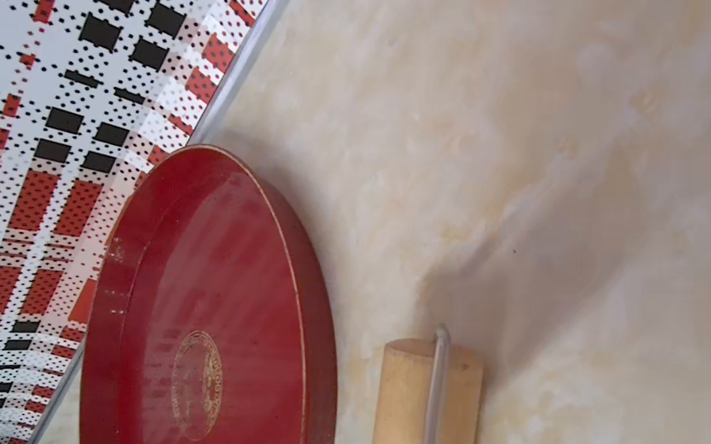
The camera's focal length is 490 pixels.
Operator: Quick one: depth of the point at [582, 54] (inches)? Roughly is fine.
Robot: Somewhere near 7in.
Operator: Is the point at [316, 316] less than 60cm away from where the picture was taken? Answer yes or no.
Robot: Yes
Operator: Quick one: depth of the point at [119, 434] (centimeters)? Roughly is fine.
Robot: Its depth is about 43cm.
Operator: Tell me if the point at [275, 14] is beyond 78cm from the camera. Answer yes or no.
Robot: No
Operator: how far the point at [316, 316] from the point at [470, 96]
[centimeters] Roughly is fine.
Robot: That's roughly 12cm.
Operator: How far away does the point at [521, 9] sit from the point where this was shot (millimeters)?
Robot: I'd estimate 213mm.
